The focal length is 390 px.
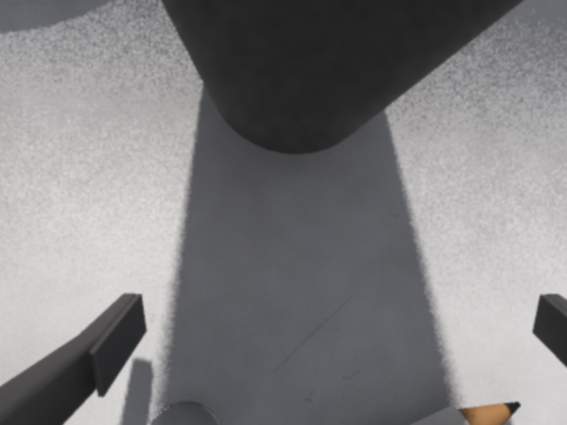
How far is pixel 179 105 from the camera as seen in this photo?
13.1cm

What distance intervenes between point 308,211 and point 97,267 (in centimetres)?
6.7

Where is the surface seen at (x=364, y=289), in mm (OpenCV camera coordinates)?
(26, 25, 125)

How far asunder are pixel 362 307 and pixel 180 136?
0.081 meters

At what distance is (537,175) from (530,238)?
2.4 centimetres

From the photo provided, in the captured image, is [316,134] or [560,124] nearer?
[316,134]

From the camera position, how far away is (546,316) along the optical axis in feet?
0.315

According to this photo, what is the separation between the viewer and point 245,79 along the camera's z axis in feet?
0.254

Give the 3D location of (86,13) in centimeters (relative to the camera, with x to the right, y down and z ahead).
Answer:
(-6.6, -6.7, 13.4)

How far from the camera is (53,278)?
11.7 centimetres

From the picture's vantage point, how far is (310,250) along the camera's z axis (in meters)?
0.126

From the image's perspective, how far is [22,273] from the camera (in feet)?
0.382

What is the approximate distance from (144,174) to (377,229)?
78mm

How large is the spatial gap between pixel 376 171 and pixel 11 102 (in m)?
0.119

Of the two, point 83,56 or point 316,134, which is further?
point 83,56

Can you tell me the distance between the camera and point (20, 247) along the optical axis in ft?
0.387

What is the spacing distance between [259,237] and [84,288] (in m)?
0.054

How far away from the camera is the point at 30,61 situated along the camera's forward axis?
0.423ft

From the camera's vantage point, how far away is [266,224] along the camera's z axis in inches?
4.96

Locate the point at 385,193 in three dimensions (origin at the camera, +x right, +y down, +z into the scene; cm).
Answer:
(3.5, -0.6, 13.2)
